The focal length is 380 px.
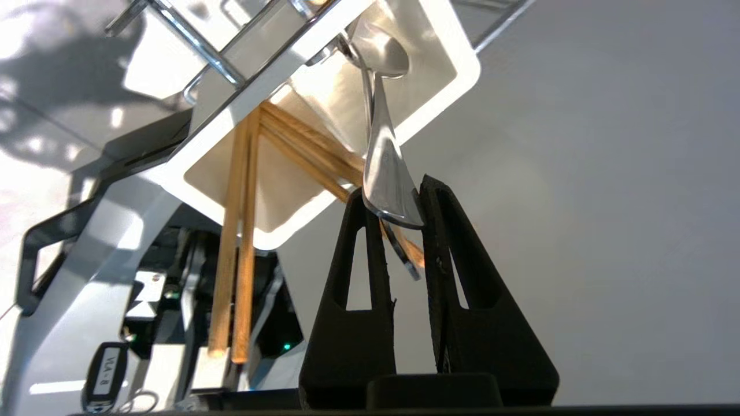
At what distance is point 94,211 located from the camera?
1.735 feet

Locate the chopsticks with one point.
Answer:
(237, 248)

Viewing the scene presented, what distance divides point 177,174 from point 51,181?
700mm

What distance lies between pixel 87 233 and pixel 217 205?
449 mm

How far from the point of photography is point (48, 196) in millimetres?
712

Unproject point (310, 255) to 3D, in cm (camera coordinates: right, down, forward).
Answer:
(-4.7, 3.6, 30.1)

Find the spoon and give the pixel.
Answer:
(386,174)

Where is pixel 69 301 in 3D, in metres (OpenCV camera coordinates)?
(-0.447, 0.138, 0.560)

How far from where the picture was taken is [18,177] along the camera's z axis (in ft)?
2.23

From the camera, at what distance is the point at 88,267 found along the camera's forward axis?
0.55m

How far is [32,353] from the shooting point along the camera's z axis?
1.891ft

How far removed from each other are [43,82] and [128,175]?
0.28 meters

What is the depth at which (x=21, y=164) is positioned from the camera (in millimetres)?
670

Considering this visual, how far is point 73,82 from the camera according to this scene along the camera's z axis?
0.64m

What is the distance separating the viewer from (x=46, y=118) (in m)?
0.65
